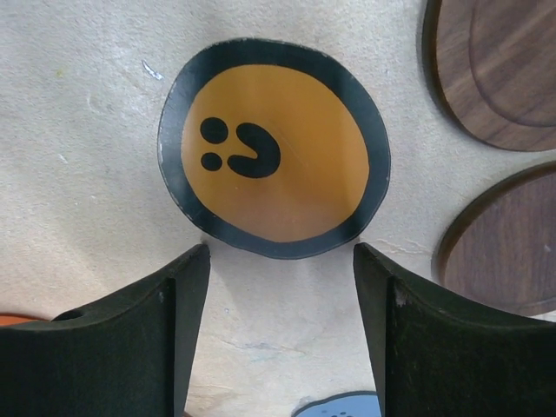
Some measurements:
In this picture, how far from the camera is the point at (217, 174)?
Somewhere near 129 mm.

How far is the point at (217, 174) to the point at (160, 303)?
Looks like 55 mm.

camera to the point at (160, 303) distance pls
91 mm from the camera.

